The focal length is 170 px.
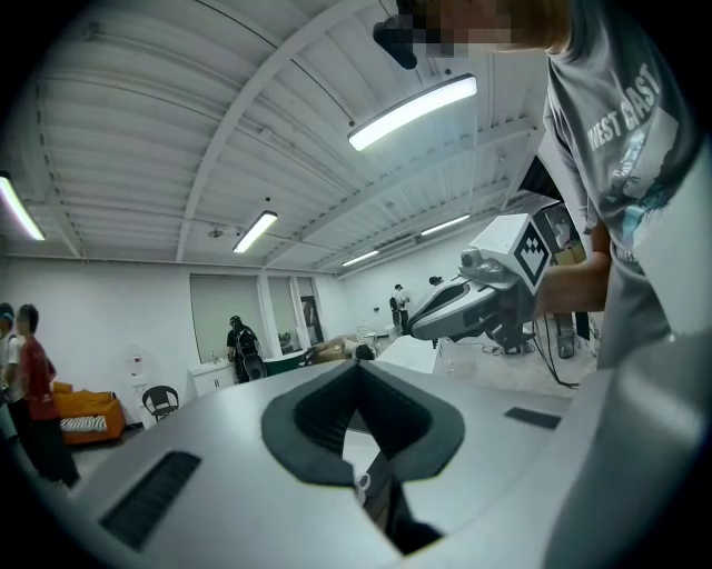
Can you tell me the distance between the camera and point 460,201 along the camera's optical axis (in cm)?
289.3

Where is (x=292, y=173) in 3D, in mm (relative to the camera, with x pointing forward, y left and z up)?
(1618, 714, 1196)

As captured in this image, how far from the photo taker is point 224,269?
2.929 meters

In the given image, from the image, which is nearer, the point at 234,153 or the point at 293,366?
the point at 234,153

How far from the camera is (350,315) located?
525.2cm

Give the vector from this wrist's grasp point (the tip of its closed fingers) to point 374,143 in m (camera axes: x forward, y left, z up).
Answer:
(1.369, -0.182, 1.506)

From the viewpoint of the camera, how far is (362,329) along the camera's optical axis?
4556mm

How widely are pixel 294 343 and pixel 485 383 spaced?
3996mm

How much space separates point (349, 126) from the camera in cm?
121.0

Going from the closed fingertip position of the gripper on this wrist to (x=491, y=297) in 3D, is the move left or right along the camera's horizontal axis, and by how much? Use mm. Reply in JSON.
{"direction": "right", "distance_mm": 143}

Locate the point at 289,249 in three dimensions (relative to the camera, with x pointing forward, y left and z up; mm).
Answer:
(3119, 1295, 620)

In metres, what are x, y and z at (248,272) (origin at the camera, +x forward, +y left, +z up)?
(3.370, 2.394, 0.186)

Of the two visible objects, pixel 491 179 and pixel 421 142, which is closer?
pixel 421 142

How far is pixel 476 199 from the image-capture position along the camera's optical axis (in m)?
2.723

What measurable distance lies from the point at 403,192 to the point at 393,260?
2426 millimetres

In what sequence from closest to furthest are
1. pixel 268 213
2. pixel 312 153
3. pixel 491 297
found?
pixel 491 297 < pixel 312 153 < pixel 268 213

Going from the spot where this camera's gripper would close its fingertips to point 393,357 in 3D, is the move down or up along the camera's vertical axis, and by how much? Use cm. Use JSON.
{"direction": "down", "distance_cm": 84.5}

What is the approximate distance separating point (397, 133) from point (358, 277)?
13.321 ft

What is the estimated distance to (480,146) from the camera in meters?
1.370

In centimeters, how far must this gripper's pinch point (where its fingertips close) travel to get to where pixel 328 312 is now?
475.7

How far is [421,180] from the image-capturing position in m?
2.246

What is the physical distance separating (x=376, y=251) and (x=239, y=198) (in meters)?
3.274

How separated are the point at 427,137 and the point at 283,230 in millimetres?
2519

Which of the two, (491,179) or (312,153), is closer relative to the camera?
(312,153)

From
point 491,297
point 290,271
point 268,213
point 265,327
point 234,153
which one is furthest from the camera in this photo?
point 290,271

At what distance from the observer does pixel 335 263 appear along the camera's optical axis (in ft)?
14.938

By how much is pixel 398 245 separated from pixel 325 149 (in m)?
3.356
